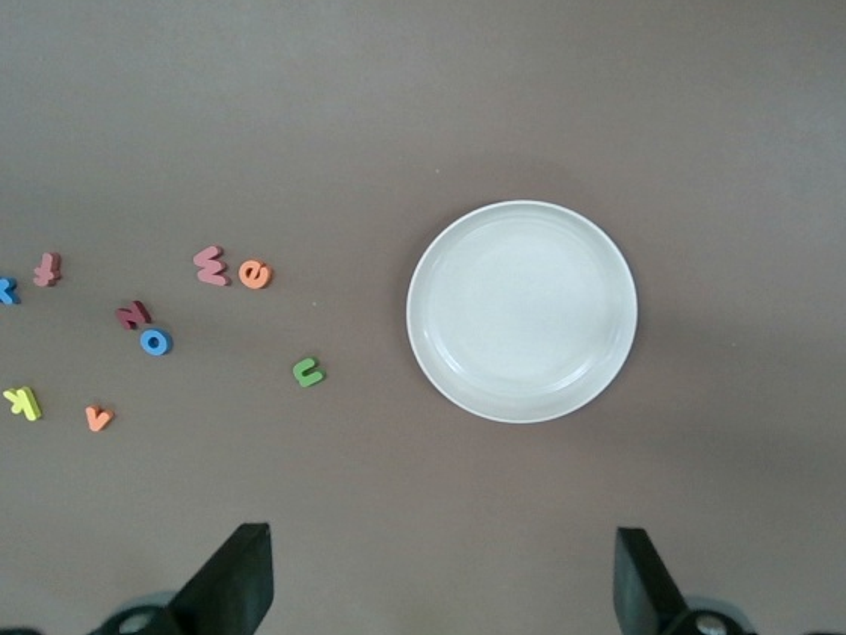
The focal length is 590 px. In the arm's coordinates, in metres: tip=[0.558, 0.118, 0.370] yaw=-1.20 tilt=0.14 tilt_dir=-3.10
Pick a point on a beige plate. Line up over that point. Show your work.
Beige plate: at (521, 312)
Where the gripper would land: (489, 292)
Gap right in the picture: about 0.029 m
Gap up in the picture: about -0.019 m
Picture right, in the arm's axes = (cos(yaw), sin(yaw)) = (cos(-1.20), sin(-1.20)) = (0.362, -0.932)
Picture up, in the arm's axes = (-sin(yaw), cos(yaw)) = (0.932, 0.362)
Move = gap right * picture right + gap up * picture up = 0.029 * (0.362, -0.932) + (-0.019) * (0.932, 0.362) = (-0.007, -0.034) m
Goal = tip + move = (0.558, 0.118) + (-0.007, -0.034) = (0.551, 0.084) m
Length of the move = sqrt((-0.007)^2 + (-0.034)^2) = 0.035 m
Lined up before moving (within 0.02 m)? 0.035 >= 0.02, so no
